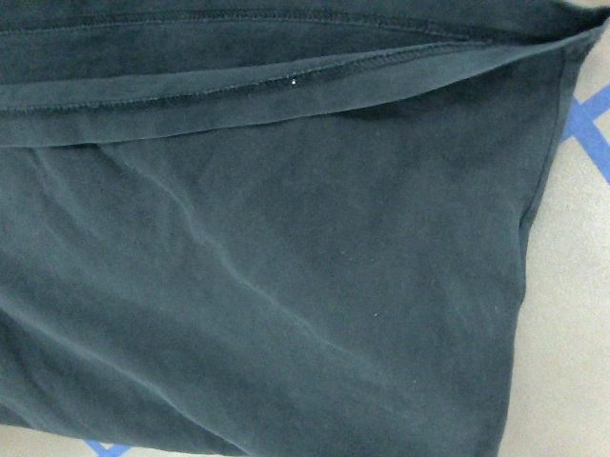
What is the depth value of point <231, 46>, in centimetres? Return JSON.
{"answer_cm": 22.4}

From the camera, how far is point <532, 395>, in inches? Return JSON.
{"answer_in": 10.3}

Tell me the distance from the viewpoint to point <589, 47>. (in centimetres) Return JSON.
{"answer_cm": 20.1}

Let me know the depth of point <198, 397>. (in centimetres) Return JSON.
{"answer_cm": 29.8}

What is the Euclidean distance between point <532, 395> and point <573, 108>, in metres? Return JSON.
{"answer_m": 0.166}

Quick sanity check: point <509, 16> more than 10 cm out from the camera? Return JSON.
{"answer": true}

